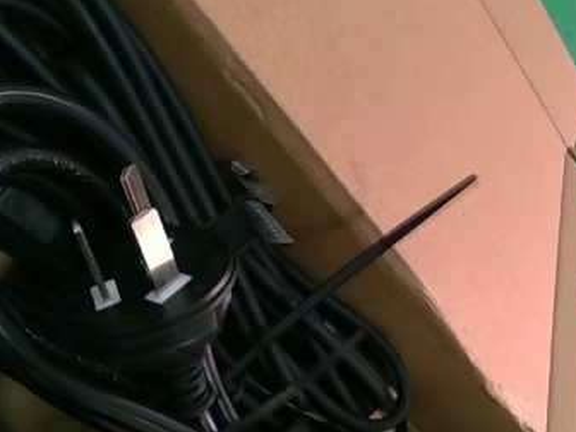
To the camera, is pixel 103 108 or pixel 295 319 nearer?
pixel 103 108

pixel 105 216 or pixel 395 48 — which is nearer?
pixel 105 216

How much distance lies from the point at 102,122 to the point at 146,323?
0.160ft

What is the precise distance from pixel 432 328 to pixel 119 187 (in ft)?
0.327

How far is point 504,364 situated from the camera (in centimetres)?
21.9

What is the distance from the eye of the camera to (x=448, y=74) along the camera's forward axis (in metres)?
0.253

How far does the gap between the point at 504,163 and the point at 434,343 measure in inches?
3.95

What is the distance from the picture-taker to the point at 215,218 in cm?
17.4

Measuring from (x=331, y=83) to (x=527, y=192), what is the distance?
12.9cm

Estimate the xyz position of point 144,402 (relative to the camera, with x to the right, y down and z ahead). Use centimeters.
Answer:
(-2.9, 3.8, 14.1)

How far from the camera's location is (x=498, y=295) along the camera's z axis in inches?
9.03

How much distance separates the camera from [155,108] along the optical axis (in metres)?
0.168

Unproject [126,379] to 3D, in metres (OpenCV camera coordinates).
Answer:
(-0.032, 0.033, 0.140)

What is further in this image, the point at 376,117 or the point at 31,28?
the point at 376,117

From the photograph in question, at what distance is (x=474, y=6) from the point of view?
0.296 meters

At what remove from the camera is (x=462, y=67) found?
26.5 centimetres

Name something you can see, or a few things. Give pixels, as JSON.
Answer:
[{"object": "power cords", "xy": [100, 294]}]

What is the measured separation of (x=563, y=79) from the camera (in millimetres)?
346
